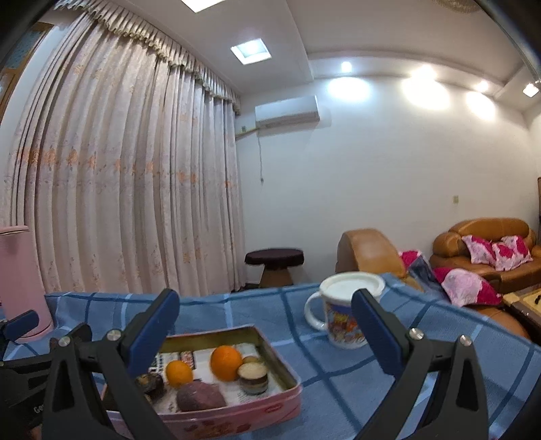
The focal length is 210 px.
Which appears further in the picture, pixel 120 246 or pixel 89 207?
pixel 120 246

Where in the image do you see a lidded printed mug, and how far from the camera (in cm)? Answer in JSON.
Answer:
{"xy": [338, 315], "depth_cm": 25.7}

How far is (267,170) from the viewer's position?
2.580 meters

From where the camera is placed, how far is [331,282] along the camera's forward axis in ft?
1.017

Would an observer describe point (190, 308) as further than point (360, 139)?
No

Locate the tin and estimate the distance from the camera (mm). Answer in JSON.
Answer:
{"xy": [259, 409], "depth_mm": 133}

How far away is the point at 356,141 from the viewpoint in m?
2.152

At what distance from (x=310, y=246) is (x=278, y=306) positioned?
7.254 feet

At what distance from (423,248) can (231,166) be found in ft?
8.502

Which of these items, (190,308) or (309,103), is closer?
(190,308)

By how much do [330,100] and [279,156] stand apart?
1.055 metres

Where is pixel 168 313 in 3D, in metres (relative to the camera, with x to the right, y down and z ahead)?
(-0.048, 0.041, 0.090)

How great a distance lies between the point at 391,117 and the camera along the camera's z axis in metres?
1.945

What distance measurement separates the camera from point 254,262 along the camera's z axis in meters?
2.065

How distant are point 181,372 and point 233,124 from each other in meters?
2.774

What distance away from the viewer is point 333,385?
186 mm

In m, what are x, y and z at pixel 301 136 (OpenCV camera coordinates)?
(0.471, -1.189, 2.380)

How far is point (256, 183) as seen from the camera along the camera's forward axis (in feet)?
8.665

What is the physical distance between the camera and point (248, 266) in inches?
106.37
